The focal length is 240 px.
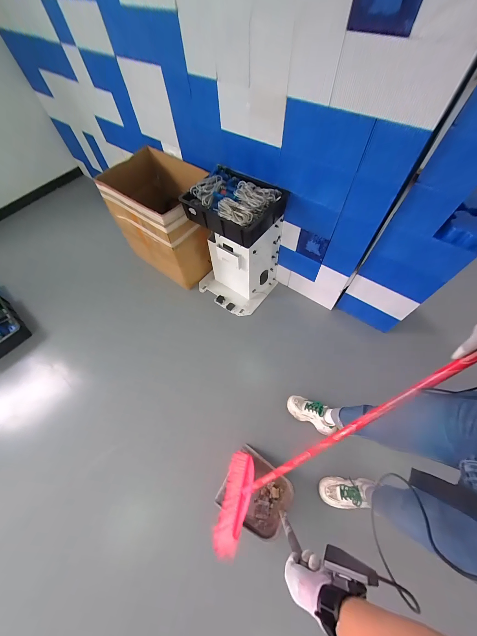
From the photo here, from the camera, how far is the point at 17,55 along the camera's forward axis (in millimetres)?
1408

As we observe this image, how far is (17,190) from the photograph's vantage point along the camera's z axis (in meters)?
1.792

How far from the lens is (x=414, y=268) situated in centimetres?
93.3

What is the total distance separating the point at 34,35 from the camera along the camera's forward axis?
121.7 centimetres

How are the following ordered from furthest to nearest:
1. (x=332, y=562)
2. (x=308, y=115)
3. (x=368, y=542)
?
1. (x=368, y=542)
2. (x=308, y=115)
3. (x=332, y=562)

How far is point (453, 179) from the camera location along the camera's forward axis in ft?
2.266

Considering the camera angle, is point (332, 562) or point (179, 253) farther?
point (179, 253)

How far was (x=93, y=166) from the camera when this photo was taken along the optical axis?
1.940m

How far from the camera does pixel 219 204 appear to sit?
37.10 inches

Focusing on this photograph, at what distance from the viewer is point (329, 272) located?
1163mm

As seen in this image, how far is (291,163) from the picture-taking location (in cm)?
90.7

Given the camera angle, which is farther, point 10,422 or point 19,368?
point 19,368

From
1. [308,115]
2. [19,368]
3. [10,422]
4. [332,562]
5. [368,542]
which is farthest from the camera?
[19,368]

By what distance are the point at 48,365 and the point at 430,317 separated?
7.491 ft

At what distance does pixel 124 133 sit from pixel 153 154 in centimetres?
29.3

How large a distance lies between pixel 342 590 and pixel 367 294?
1107mm

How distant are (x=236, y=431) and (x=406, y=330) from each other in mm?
1246

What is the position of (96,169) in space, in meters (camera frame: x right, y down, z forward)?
(-1.156, -1.210, 1.928)

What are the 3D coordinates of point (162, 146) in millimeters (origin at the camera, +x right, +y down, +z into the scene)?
(-410, -925, 1277)

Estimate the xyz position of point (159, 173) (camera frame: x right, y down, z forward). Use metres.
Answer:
(-0.429, -0.788, 1.290)

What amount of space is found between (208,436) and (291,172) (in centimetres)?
115.5

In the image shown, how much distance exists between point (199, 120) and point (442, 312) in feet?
5.535

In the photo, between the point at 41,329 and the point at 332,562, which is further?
the point at 41,329
